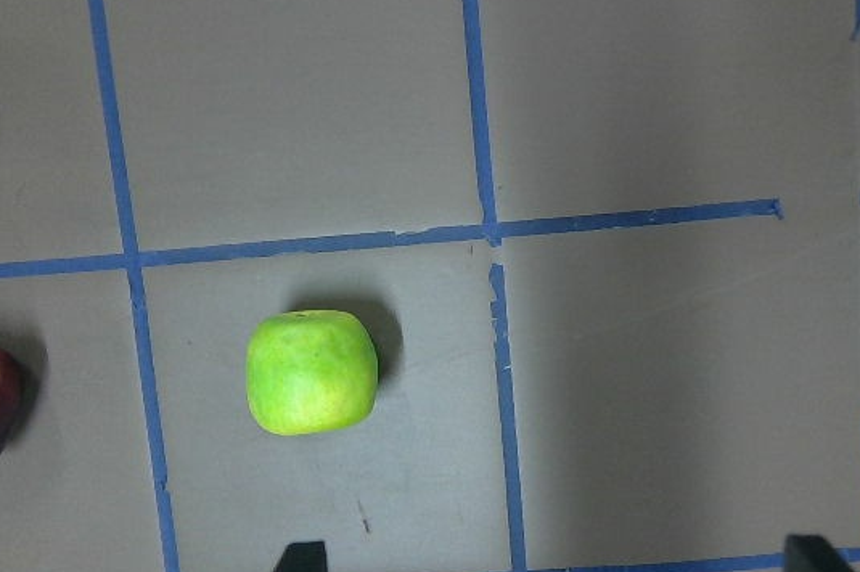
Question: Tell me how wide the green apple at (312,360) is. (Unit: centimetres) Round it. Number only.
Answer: 7

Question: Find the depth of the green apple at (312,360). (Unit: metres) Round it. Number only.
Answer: 0.42

